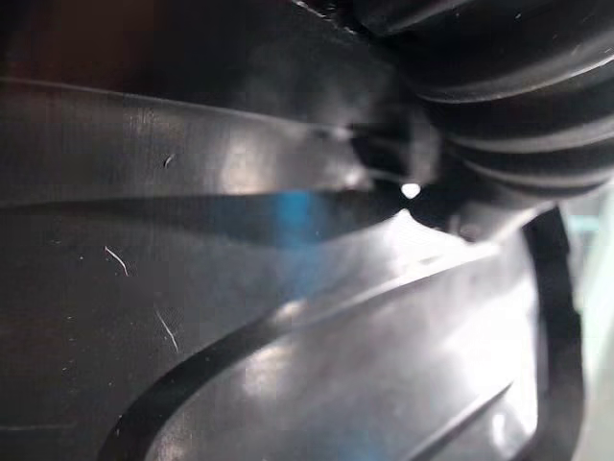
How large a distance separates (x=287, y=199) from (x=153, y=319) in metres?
0.048

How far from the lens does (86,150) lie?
0.062 metres

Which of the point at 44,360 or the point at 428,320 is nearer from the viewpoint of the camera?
the point at 44,360

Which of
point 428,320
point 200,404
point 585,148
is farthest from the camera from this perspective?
point 428,320

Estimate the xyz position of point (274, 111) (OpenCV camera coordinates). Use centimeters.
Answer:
(-1.1, -3.5, 7.9)

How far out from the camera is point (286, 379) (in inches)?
3.58

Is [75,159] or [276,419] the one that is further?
[276,419]

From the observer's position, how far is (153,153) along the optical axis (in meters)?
0.069

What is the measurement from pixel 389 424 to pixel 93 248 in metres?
0.115

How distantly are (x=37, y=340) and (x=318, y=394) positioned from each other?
76mm

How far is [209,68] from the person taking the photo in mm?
67

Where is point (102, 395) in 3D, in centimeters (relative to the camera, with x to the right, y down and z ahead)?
(-5.1, 3.7, 6.9)

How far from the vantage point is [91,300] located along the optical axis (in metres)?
0.066

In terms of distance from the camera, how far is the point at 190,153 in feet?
0.238

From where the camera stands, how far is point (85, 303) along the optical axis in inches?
2.59

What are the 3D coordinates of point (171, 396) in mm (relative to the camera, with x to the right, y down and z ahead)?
(-38, 41, 76)

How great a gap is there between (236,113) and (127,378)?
72mm

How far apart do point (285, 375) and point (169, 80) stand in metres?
0.086

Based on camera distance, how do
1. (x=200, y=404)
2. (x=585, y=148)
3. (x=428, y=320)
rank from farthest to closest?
(x=428, y=320) → (x=200, y=404) → (x=585, y=148)

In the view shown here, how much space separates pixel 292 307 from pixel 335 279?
0.060 ft

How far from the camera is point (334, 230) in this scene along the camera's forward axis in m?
0.099

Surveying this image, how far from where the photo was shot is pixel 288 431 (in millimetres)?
91
